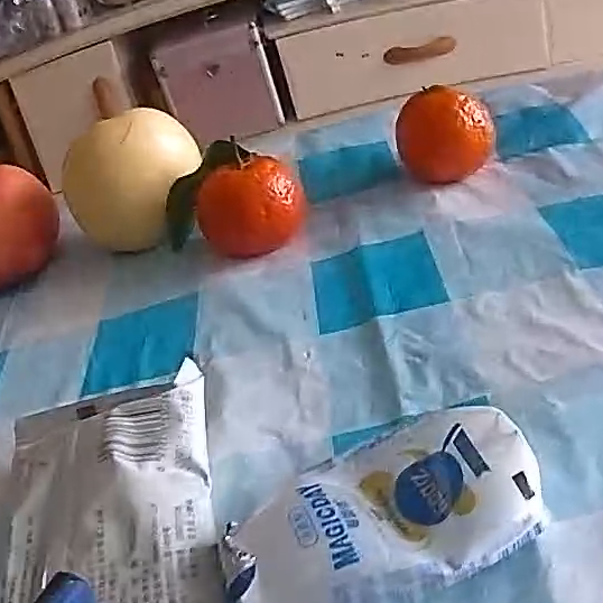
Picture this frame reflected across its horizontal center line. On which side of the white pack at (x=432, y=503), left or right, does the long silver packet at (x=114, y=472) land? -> Left
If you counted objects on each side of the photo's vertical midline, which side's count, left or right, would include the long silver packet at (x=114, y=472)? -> Left
